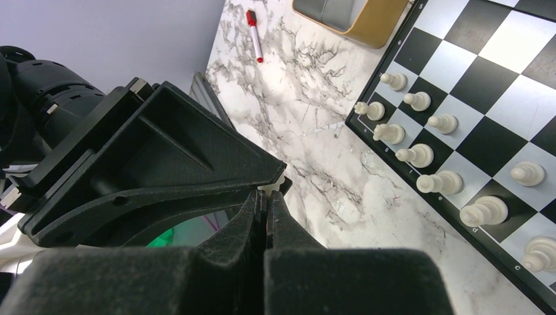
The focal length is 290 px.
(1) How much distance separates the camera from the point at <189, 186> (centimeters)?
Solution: approx. 14.3cm
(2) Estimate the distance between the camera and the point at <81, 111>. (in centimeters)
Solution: approx. 17.0cm
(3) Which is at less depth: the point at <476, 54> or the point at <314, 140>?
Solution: the point at <476, 54>
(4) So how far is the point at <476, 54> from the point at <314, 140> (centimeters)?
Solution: approx. 20.1cm
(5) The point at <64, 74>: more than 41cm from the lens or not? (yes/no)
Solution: no
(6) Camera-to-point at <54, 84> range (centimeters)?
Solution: approx. 18.5cm
